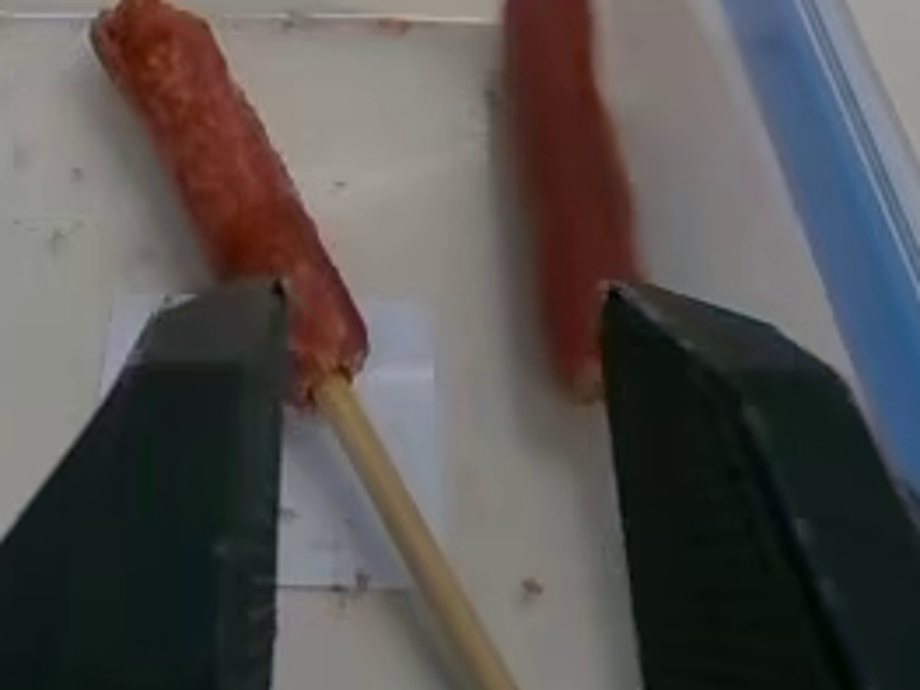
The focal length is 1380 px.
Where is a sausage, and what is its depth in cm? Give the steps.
Location: (159, 54)
Edges: (190, 213), (282, 163)
Apparent size = √((282 - 190)² + (213 - 163)²) = 105 px
Actual size ≈ 1.7 cm
Depth = focal length × actual size / apparent size = 1380 × 1.7 / 105 = 22.3 cm
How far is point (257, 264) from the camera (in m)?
0.20
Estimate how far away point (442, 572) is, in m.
0.17
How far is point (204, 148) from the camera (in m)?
0.22
